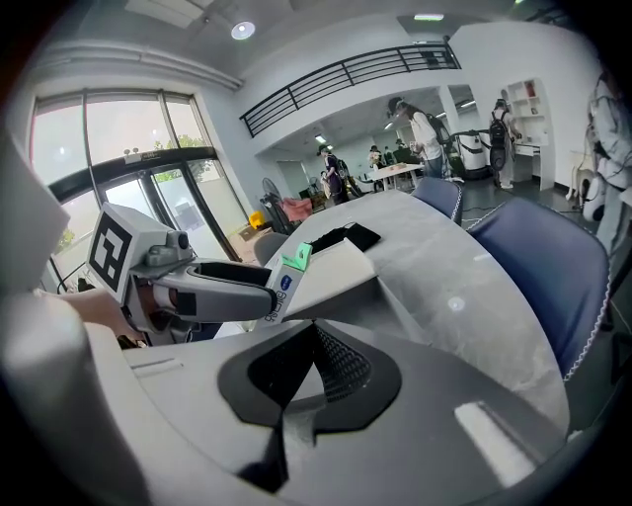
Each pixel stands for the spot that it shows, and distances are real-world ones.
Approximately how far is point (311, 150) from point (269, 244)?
16.621 feet

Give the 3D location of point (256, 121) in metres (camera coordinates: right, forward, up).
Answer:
(-1.602, 3.124, 3.384)

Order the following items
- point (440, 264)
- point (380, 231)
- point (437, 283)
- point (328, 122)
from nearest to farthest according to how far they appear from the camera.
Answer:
point (437, 283)
point (440, 264)
point (380, 231)
point (328, 122)

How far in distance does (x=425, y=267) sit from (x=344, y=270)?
170 mm

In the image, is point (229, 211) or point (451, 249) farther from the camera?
point (229, 211)

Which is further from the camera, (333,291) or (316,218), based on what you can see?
(316,218)

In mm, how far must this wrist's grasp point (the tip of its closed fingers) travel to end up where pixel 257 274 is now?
106

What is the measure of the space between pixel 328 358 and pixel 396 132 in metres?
6.368

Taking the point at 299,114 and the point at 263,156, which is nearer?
the point at 299,114

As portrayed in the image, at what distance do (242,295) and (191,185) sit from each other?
326.6 centimetres

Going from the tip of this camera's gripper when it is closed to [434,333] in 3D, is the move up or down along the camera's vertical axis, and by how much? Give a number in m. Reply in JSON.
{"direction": "down", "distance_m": 0.064}

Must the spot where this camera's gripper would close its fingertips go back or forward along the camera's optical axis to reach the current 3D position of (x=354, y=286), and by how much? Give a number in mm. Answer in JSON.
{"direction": "forward", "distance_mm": 112}

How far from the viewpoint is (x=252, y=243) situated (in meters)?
2.634

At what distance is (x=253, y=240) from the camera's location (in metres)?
2.639

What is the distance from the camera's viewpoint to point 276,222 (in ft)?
11.151

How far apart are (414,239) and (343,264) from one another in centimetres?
22.8

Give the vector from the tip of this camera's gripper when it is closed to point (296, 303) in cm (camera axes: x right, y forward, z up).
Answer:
(-2.4, 12.3, -3.8)

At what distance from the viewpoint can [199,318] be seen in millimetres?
90

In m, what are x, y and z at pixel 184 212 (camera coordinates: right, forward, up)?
(-2.326, 2.089, 0.608)

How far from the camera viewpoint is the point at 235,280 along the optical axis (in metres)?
0.177

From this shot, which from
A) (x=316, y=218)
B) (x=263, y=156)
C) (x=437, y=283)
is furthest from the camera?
(x=263, y=156)

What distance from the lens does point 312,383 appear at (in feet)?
0.497

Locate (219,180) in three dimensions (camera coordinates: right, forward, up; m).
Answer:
(-2.150, 2.828, 1.498)

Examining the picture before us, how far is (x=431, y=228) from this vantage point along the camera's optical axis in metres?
0.355

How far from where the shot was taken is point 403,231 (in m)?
0.404

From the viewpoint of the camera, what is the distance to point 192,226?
2.194 metres

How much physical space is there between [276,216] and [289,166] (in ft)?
8.010
